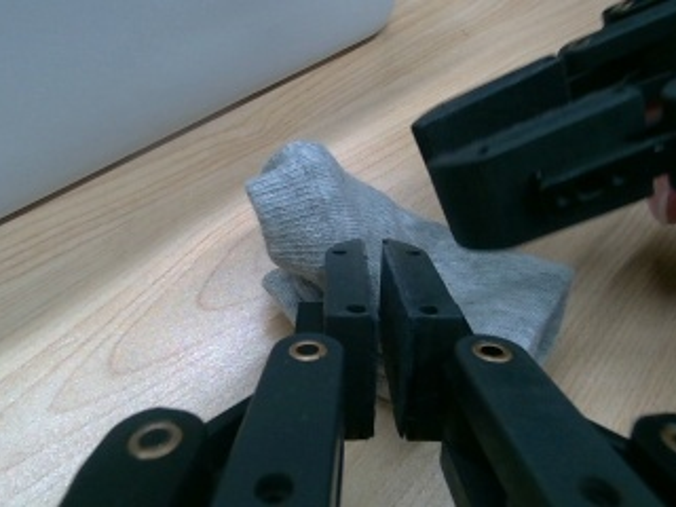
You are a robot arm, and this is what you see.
Which one's further back, the sock at (324, 199) or the surface at (140, 313)? Reply in plain English.
It would be the surface at (140, 313).
In this picture, how far from the camera is the surface at (142, 402)? Roughly is fine. Reply in plain English.
Maybe 0.12 m.
Camera-to-surface at (43, 290) range? Roughly is fine. Reply in plain English.
Around 0.13 m.
Give the depth of the surface at (159, 267) relative to the camera. Roughly is fine. Reply in plain English.
Close to 0.14 m.
Tell me the distance from the viewpoint to the surface at (396, 235). Roughly is fine. Reply in plain English.
About 0.13 m.
Please estimate how far the surface at (43, 290) lies from the sock at (324, 199). Roughly is fine. Reply in plain English.
~0.09 m
